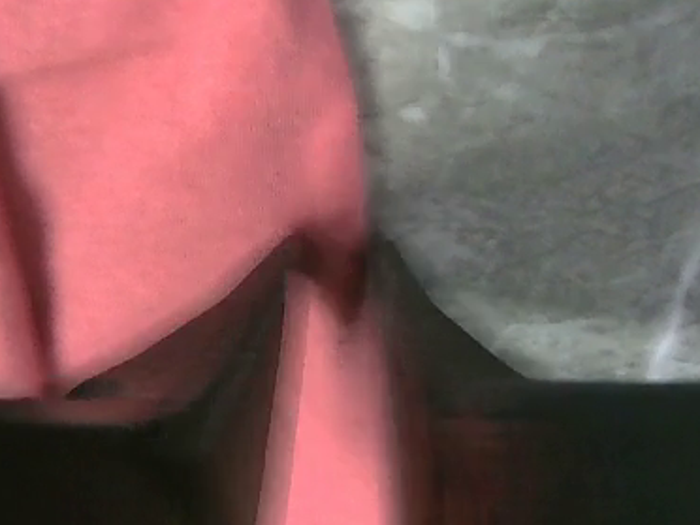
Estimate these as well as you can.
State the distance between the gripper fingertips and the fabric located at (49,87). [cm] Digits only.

6.4

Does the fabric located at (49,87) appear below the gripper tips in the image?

no

